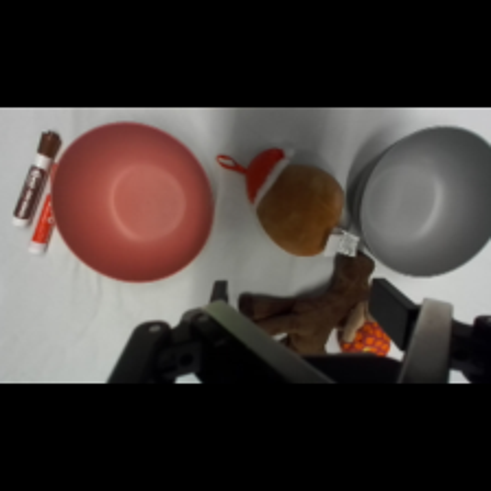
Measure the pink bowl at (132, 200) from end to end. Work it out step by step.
Real size ≈ 17.3 cm
Endpoints: (78, 255), (185, 148)
Apparent size = √((185 − 78)² + (255 − 148)²) = 151 px
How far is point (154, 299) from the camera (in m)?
0.381
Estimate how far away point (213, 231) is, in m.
0.364
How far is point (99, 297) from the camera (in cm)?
37.5
